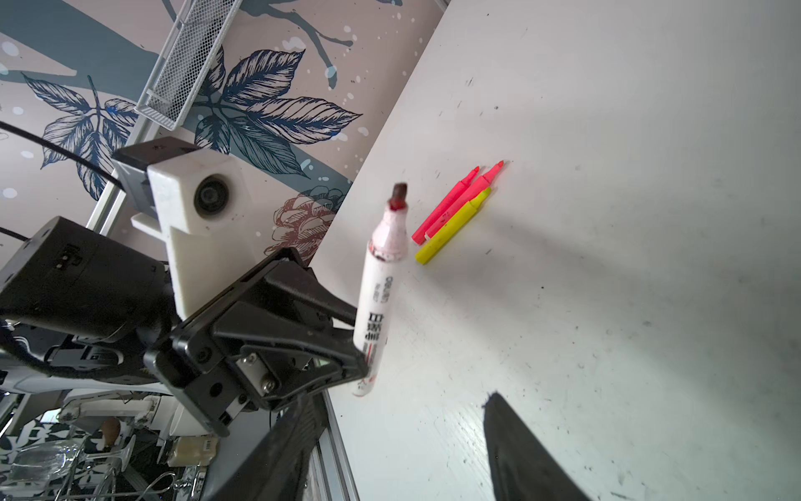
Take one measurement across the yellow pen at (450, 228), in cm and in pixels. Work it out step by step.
Real size ~ 11.8 cm
Edge pixels: (418, 262), (490, 187)
Size in pixels = sqrt((490 - 418)**2 + (262 - 187)**2) = 104 px
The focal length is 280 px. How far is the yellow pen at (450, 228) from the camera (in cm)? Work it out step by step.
Distance from the camera = focal length * real size / size in pixels = 280 * 11.8 / 104 = 31.8 cm
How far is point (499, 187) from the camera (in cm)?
31.5
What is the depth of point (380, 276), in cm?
10.2
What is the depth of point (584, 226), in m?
0.232
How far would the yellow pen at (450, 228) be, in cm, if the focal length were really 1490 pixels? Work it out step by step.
Distance from the camera = focal length * real size / size in pixels = 1490 * 11.8 / 104 = 169.1 cm
